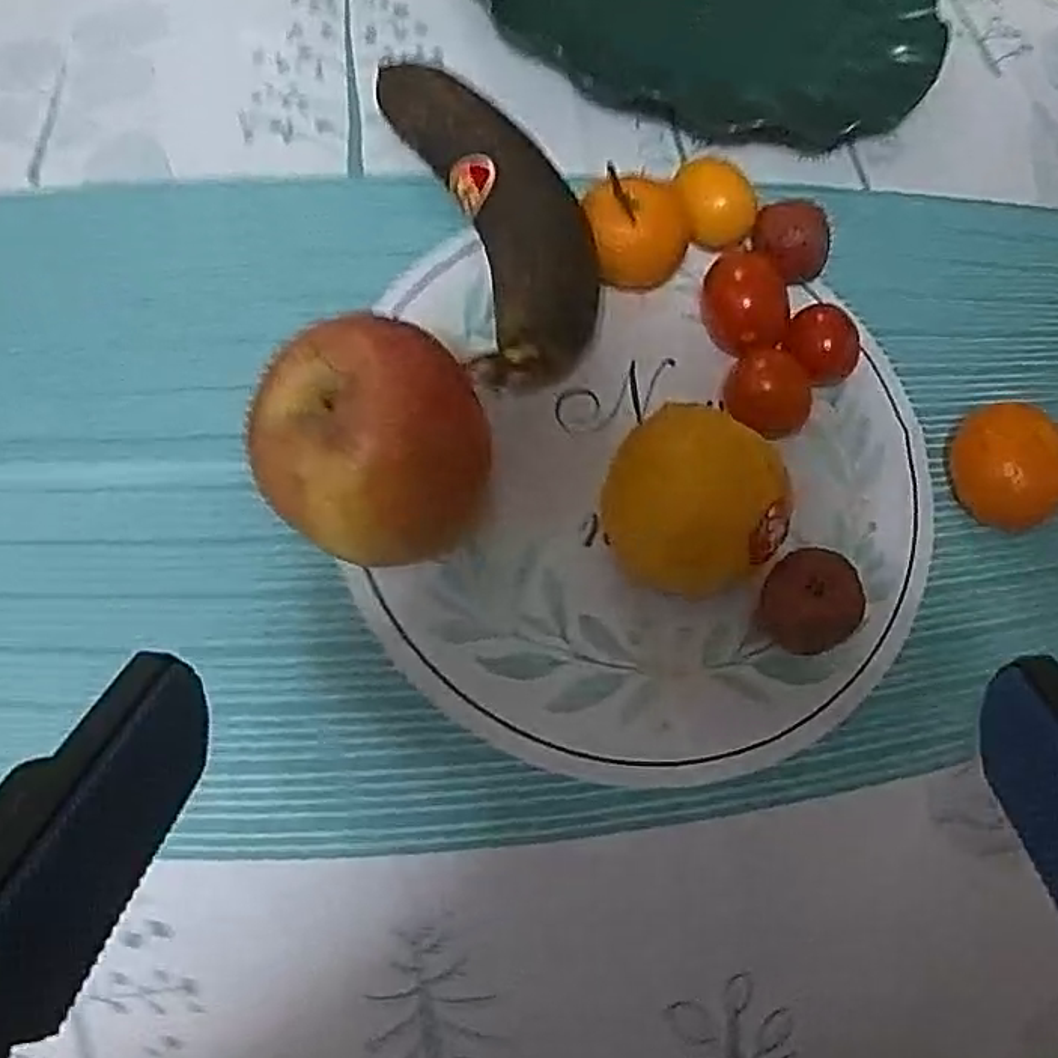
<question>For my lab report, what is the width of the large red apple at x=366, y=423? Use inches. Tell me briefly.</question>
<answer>It measures about 2.6 inches.</answer>
